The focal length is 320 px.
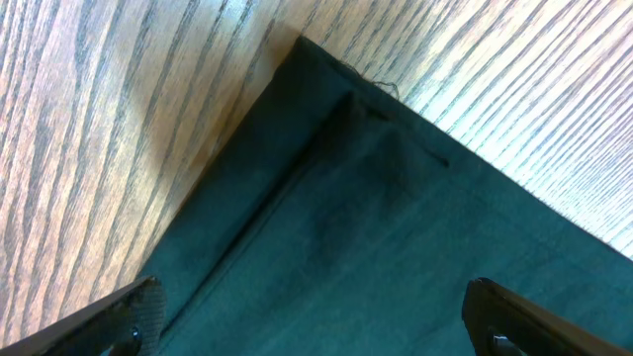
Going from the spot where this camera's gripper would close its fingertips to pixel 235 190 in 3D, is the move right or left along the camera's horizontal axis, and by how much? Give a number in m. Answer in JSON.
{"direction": "left", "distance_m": 0.037}

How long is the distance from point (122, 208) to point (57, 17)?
0.083 m

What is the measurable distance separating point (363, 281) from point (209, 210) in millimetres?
97

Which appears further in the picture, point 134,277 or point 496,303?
point 134,277

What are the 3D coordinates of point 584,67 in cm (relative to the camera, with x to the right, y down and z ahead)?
(12.2, -4.9, 14.4)

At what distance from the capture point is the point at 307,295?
188 millimetres

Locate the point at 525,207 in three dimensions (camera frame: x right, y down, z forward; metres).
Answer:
(0.116, 0.017, 0.175)

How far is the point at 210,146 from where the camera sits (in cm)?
14.4

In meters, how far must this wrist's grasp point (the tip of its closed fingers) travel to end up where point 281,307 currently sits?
0.106

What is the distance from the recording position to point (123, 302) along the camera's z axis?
0.075 meters

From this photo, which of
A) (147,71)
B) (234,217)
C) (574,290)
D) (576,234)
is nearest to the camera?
(147,71)

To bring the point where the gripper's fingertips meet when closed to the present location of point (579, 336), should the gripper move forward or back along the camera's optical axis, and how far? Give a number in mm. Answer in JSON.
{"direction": "back", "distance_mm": 35}

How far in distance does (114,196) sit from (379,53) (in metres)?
0.137

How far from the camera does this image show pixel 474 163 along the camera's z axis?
0.160m

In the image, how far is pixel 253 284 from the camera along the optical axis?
0.181m

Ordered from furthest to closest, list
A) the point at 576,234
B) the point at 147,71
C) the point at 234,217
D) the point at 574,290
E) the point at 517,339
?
the point at 574,290, the point at 576,234, the point at 234,217, the point at 147,71, the point at 517,339

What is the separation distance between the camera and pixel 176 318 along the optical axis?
0.611 feet

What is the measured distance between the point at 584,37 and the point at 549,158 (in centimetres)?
5.7

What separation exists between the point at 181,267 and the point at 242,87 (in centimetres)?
10.2

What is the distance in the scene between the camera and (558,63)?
0.465 ft

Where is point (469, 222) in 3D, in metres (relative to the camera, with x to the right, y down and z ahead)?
(0.086, 0.025, 0.176)

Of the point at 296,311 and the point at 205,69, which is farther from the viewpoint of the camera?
the point at 296,311

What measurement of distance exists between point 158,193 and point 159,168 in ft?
0.043

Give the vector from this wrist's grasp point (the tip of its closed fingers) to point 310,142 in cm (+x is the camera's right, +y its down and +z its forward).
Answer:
(-0.1, -5.0, 5.3)

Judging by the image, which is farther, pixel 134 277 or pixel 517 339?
pixel 134 277

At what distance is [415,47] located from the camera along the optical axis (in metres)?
0.134

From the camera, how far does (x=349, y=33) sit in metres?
0.129
